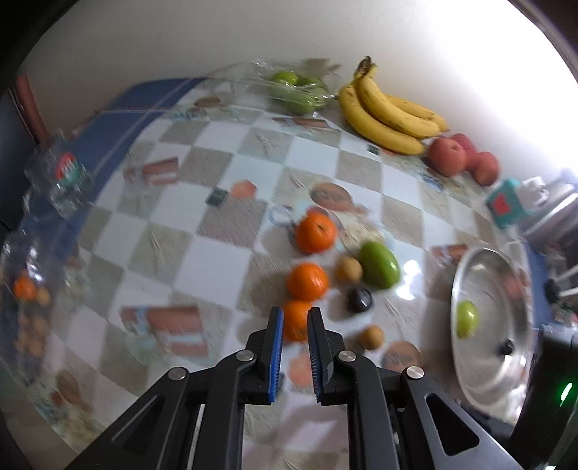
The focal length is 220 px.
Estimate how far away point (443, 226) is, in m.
0.264
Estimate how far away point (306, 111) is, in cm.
30.2
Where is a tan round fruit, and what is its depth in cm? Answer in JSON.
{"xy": [350, 271], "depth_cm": 20.1}
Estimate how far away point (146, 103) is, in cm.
30.6
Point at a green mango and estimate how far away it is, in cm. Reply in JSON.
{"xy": [380, 265], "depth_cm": 19.5}
